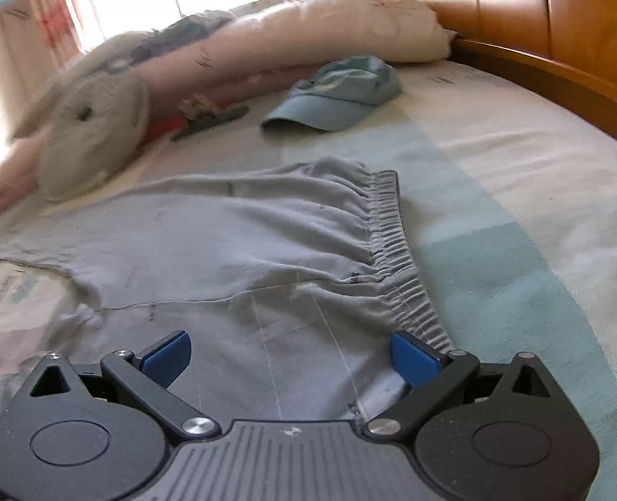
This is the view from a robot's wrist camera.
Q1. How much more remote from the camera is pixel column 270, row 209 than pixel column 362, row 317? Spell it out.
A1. four inches

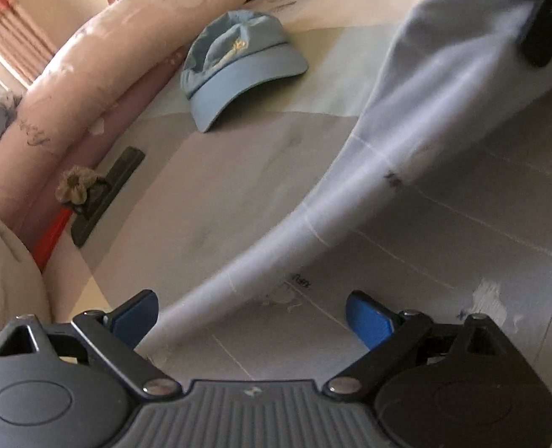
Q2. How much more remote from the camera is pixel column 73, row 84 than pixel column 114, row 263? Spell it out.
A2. five inches

